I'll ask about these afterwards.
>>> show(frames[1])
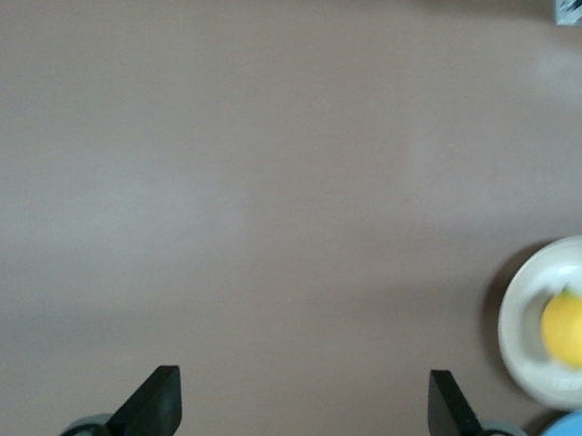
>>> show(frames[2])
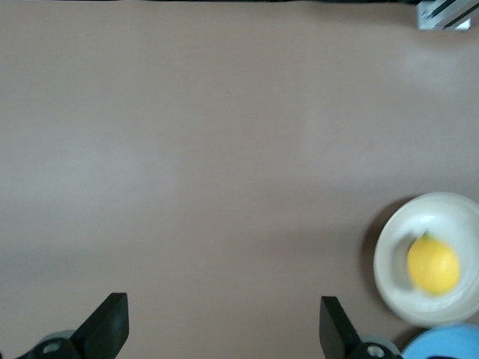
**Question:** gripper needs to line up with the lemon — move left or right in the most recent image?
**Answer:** Right

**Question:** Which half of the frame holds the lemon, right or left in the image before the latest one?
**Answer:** Right

